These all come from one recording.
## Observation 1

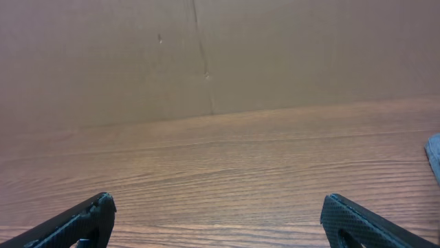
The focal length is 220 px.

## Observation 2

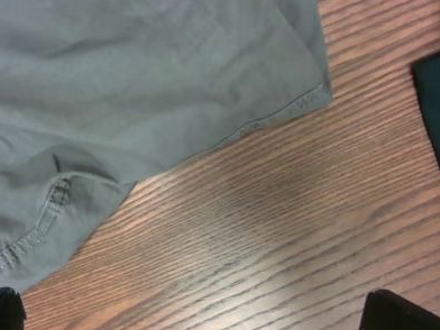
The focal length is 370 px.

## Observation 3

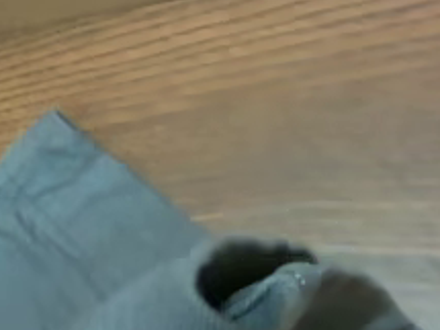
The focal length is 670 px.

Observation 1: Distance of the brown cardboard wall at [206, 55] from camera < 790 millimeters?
yes
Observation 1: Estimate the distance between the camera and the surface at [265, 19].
About 518 millimeters from the camera.
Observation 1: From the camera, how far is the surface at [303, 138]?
466 millimeters, roughly.
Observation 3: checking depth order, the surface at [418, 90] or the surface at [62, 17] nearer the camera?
The surface at [418, 90] sits closer.
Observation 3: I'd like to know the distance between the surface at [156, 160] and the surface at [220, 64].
Around 62 millimeters.
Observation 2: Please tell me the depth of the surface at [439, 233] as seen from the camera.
The surface at [439, 233] sits about 247 millimeters away.
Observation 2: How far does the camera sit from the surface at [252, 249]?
The depth is 252 millimeters.
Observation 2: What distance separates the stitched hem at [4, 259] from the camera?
257 millimeters or so.
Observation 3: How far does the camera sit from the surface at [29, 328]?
310 millimeters, roughly.
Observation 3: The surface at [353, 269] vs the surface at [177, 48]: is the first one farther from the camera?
no
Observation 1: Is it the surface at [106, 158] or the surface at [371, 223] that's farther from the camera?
It's the surface at [106, 158].
